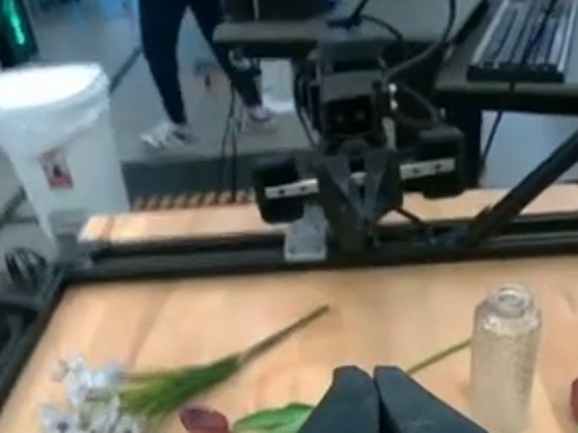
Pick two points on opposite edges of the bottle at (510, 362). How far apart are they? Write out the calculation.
Real size ≈ 5.2 cm
Opposite edges: (471, 357), (534, 365)
Size in pixels = √((534 - 471)² + (365 - 357)²) = 64 px
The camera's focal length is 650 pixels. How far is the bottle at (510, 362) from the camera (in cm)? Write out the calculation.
Depth = focal length × real size / size in pixels = 650 × 5.2 / 64 = 52.8 cm
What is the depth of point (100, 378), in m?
0.582
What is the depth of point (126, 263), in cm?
82.3
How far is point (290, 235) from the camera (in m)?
0.820
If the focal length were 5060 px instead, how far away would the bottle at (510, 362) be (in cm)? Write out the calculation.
Depth = focal length × real size / size in pixels = 5060 × 5.2 / 64 = 411.1 cm
